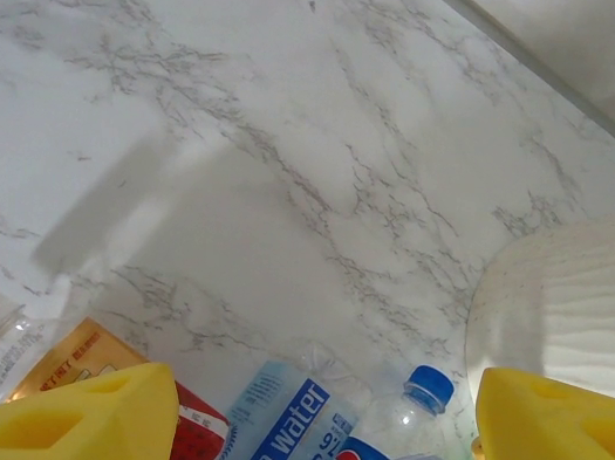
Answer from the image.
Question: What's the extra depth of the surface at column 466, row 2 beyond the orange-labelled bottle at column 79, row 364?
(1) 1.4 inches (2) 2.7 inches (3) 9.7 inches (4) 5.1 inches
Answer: 3

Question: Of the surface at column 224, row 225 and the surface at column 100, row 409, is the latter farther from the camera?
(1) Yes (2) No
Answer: 2

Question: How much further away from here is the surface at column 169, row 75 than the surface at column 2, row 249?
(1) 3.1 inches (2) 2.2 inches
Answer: 2

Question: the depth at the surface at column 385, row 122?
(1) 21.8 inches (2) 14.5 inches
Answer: 2

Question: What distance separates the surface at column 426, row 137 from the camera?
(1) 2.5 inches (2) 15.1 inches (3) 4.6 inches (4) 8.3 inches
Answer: 2

